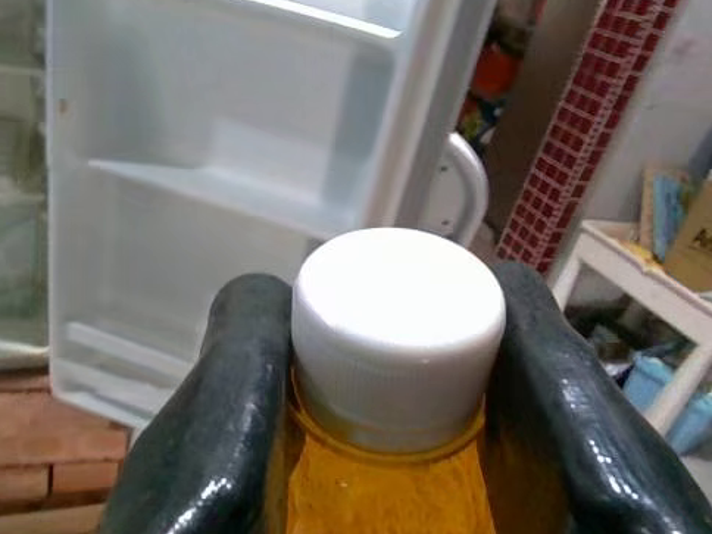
(1) Along the viewing direction, how far away is the orange juice bottle at column 390, row 521?
Solution: 88mm
(2) The spot at column 103, row 71 further away than the white cap at column 396, row 331?
Solution: yes
(3) Camera-to-spot at column 311, row 264 range?
Solution: 82mm
(4) Depth of the spot at column 442, row 74 from the viewer?
Solution: 555mm
(5) Let me know the depth of the spot at column 315, row 202.
Solution: 662mm
